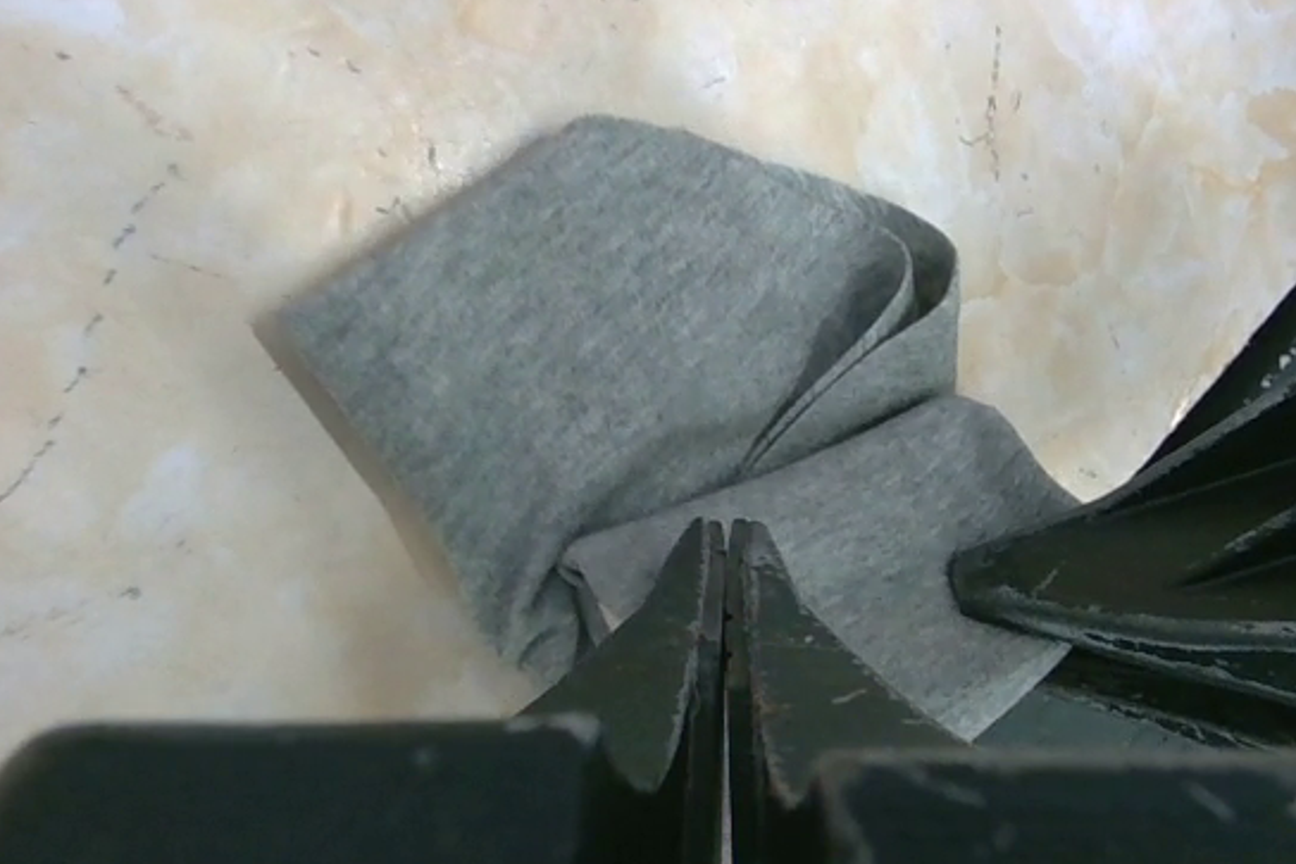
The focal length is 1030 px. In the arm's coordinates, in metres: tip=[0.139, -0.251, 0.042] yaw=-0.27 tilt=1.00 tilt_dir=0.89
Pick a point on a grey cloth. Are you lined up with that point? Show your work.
Grey cloth: pixel (637, 353)
Going straight down, the gripper lands at: (628, 529)
Error right in the image ≈ -0.003 m
Error up in the image ≈ 0.029 m
Image right, in the arm's axes = (cos(yaw), sin(yaw)) = (cos(-0.27), sin(-0.27)) = (0.964, -0.267)
Image up, in the arm's axes = (-sin(yaw), cos(yaw)) = (0.267, 0.964)
Move = error right * image right + error up * image up = -0.003 * (0.964, -0.267) + 0.029 * (0.267, 0.964) = (0.005, 0.029) m
Target = tip + move = (0.139, -0.251) + (0.005, 0.029) = (0.144, -0.222) m
Distance to move = sqrt(0.005^2 + 0.029^2) = 0.029 m
Lined up (within 0.02 m)? 0.029 >= 0.02, so no
